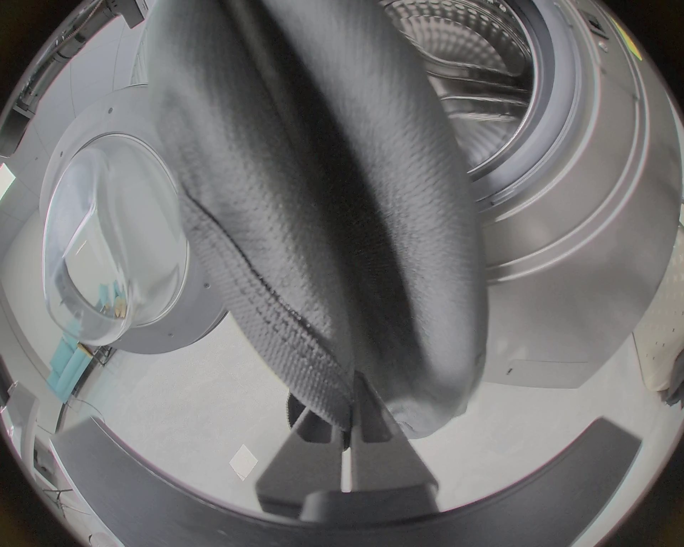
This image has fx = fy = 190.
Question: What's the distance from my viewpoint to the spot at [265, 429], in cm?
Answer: about 32.8 centimeters

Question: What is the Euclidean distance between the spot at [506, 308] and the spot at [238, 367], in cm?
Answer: about 68.3 centimeters

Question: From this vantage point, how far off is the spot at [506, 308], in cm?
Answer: about 15.3 centimeters

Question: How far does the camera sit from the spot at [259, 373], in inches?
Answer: about 18.6 inches

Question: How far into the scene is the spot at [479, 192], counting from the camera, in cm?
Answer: about 11.6 centimeters

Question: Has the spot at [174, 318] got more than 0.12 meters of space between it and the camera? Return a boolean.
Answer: true

